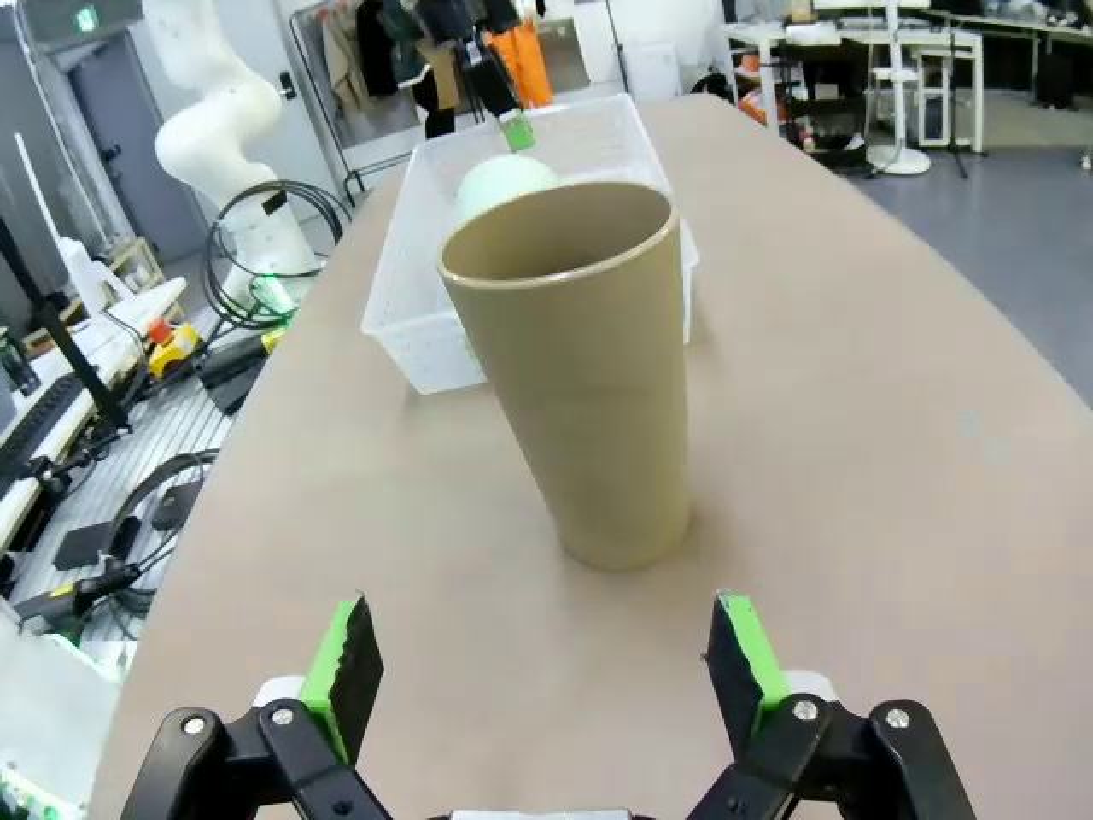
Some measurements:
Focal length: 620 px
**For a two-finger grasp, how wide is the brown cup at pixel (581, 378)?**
0.071 m.

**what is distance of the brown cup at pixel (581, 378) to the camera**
0.199 m.

